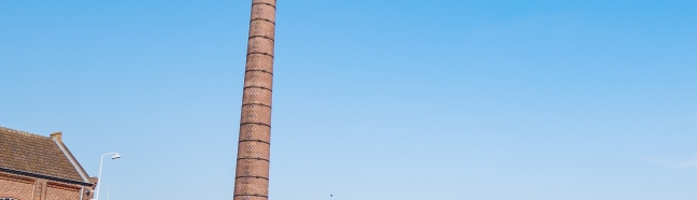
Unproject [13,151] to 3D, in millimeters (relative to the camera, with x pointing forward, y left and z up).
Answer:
(29895, 11304, -1775)

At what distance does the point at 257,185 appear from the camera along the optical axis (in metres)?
32.7

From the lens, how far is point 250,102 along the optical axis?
1321 inches

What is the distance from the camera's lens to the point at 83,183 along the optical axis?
30646mm

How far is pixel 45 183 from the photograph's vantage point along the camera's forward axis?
29398 millimetres

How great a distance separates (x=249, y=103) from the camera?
1321 inches

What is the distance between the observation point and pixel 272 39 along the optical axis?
114 ft

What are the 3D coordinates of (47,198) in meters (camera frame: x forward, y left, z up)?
(29.50, 10.07, -3.37)

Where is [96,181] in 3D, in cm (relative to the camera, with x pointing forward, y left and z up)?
(3128, 900, -296)

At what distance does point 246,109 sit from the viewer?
33.6 metres

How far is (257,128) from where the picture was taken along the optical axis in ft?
109

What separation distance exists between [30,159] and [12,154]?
2.05 feet

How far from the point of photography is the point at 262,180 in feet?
108
